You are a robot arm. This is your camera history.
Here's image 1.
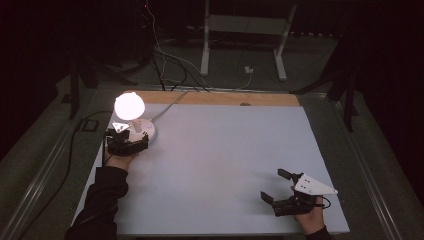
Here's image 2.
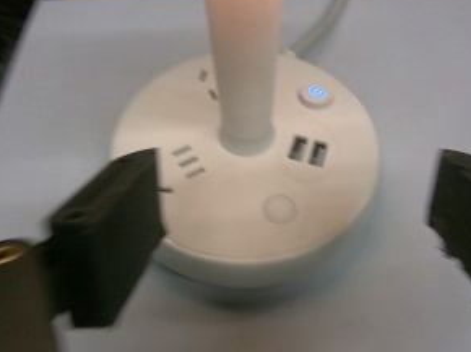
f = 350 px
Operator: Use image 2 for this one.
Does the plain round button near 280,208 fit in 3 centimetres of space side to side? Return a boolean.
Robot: true
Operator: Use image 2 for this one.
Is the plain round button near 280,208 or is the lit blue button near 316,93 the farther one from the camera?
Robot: lit blue button
